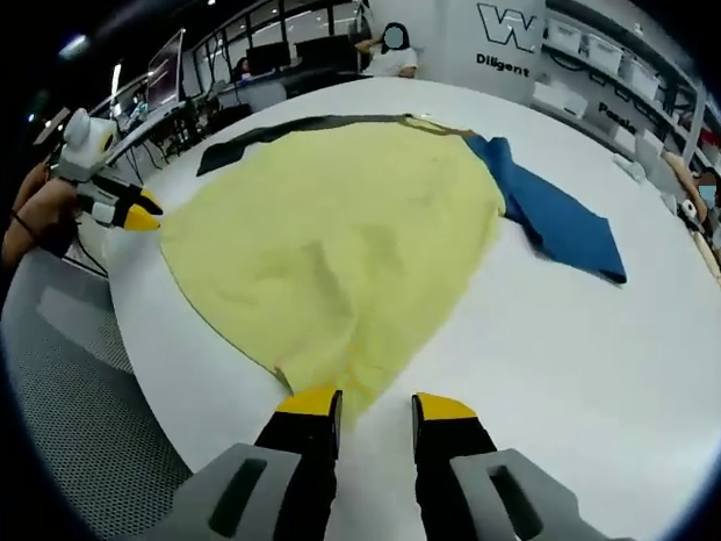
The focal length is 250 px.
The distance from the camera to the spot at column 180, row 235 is 22.5 centimetres.
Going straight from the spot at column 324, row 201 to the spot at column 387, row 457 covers 21.4 centimetres.
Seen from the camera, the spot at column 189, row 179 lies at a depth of 32.9 centimetres.
